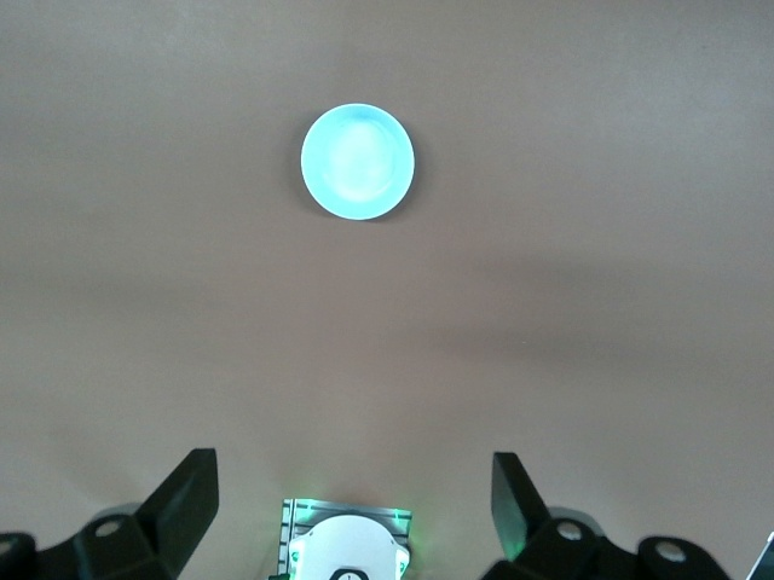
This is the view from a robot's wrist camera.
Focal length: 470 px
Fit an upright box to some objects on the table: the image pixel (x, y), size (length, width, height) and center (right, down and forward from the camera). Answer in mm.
1. light blue bowl: [358, 161]; [123, 120, 20]; [-32, -143, 528] mm

